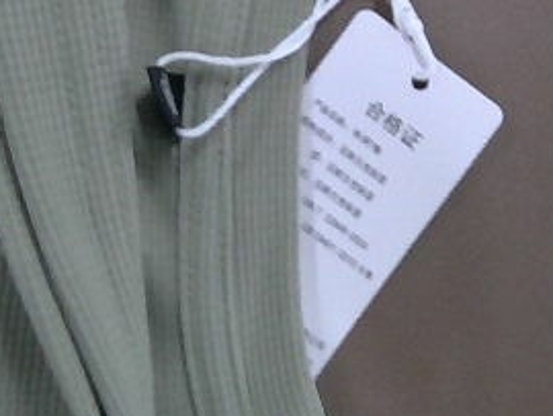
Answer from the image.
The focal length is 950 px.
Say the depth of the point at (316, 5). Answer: ~20.3 cm
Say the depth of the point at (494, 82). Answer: ~21.1 cm
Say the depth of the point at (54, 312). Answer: ~19.1 cm
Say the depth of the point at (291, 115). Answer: ~20.3 cm
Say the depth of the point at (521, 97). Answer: ~21.2 cm
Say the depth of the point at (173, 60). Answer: ~19.9 cm
